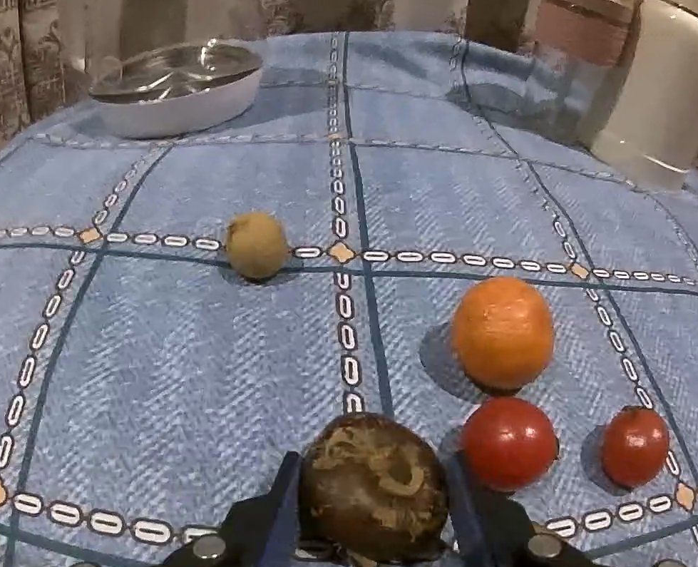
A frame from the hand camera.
**Question:** So how far away from us is the small tan fruit near x=257, y=244 in this picture? Measure in metres. A rough figure will do.
**Answer:** That's 0.18m.

**Question:** Of the brown fruit near x=374, y=494 and point x=411, y=150, which has the smaller depth?
**Answer:** I'd say the brown fruit near x=374, y=494.

**Question:** what is distance of point x=309, y=7 to the camera
Measure in metres. A rough figure will do.
**Answer:** That's 0.46m.

